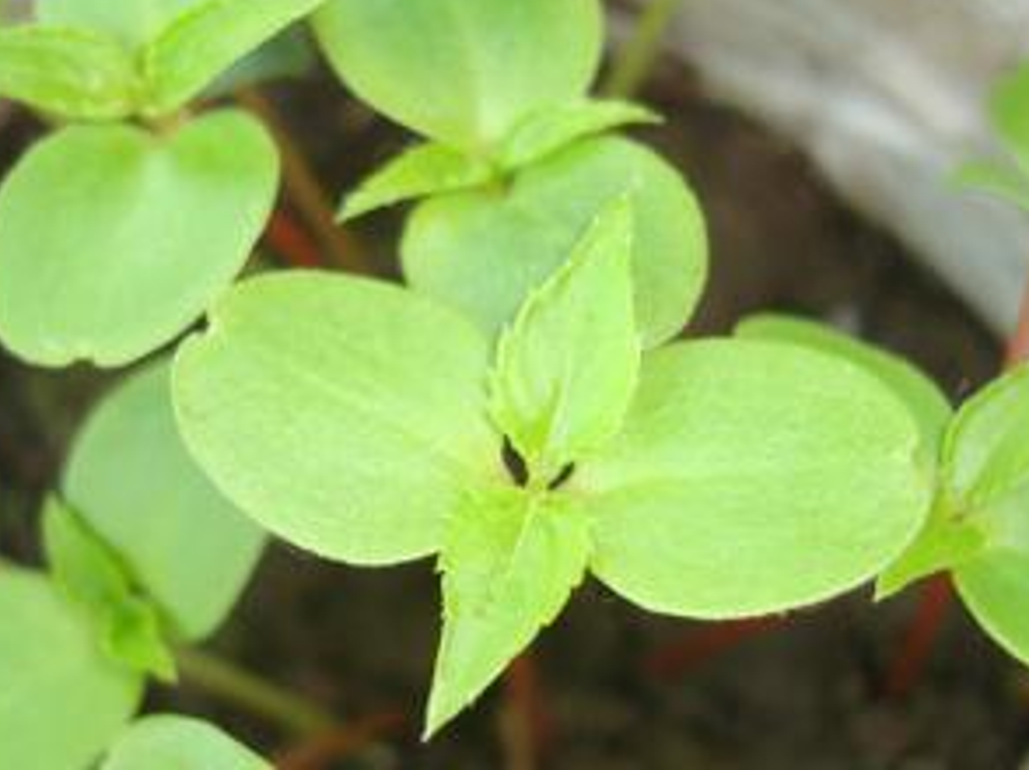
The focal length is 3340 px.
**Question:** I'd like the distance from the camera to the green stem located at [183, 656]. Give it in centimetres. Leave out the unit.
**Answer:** 20.8

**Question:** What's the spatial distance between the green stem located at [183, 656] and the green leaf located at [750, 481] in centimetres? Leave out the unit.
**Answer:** 5.6

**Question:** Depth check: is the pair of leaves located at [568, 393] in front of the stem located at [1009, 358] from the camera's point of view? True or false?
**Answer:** True

